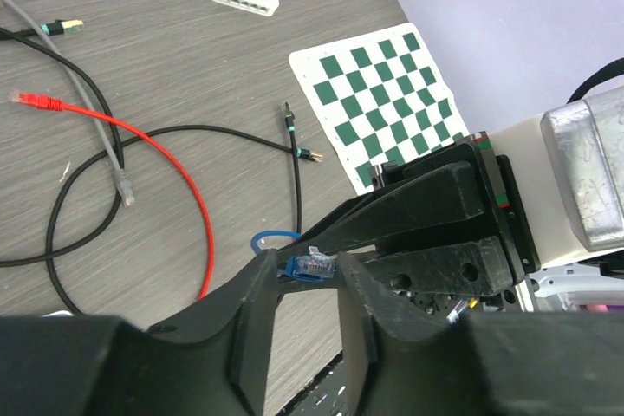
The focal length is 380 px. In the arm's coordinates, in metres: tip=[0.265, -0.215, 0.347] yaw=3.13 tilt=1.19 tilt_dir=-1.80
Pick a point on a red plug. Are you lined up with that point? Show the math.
Red plug: at (40, 101)
Going straight down, the gripper lands at: (169, 291)
Gap right in the picture ≈ -0.149 m
Gap up in the picture ≈ 0.179 m
Picture right, in the arm's axes = (cos(yaw), sin(yaw)) = (cos(3.13), sin(3.13)) = (-1.000, 0.012)
Picture up, in the arm's axes = (-sin(yaw), cos(yaw)) = (-0.012, -1.000)
Move = gap right * picture right + gap up * picture up = -0.149 * (-1.000, 0.012) + 0.179 * (-0.012, -1.000) = (0.147, -0.181) m
Goal = tip + move = (0.265, -0.215) + (0.147, -0.181) = (0.412, -0.396) m
Length of the move = sqrt(0.147^2 + (-0.181)^2) = 0.233 m
Lined up (within 0.02 m)? 0.233 >= 0.02, so no
